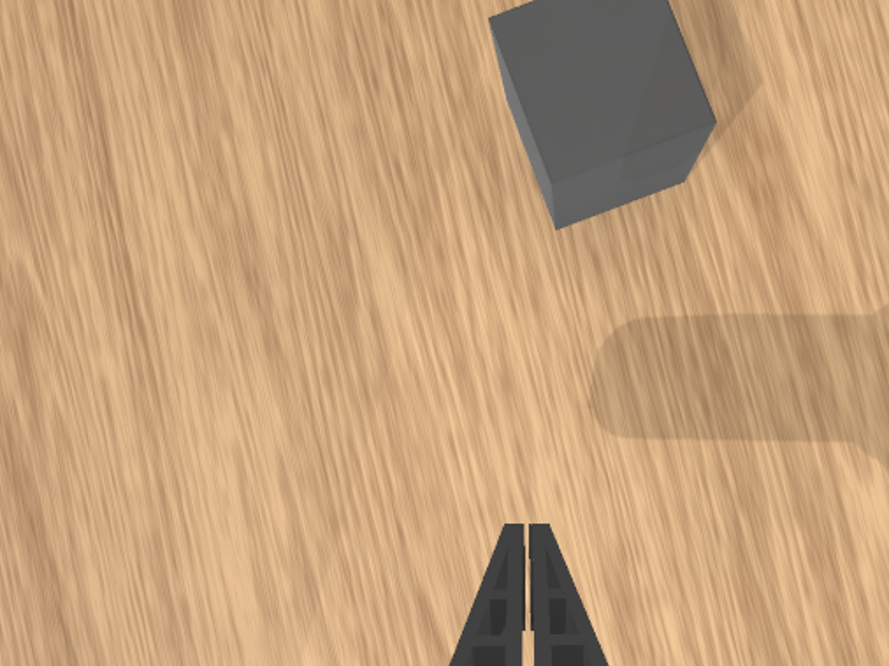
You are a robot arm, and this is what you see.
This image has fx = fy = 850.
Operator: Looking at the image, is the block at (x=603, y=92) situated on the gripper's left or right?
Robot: Right
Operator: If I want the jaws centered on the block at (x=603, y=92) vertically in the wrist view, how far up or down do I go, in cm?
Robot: Up: 9.2 cm
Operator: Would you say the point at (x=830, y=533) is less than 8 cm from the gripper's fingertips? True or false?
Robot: False
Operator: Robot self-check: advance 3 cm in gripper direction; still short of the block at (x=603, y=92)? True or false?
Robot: True
